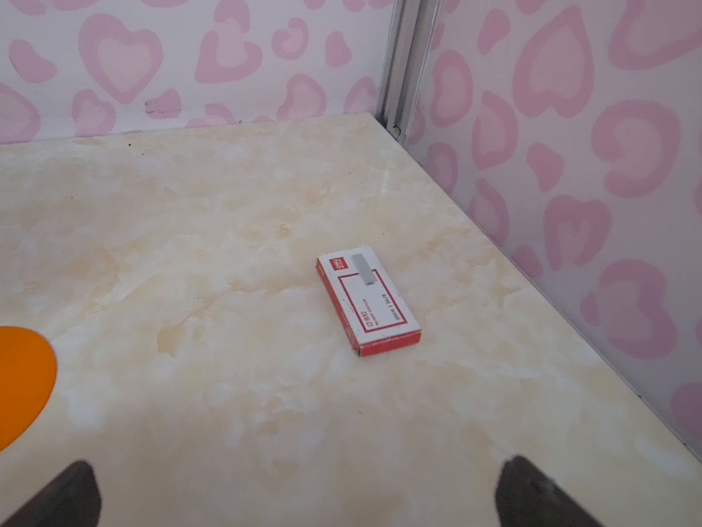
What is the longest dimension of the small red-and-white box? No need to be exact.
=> 71mm
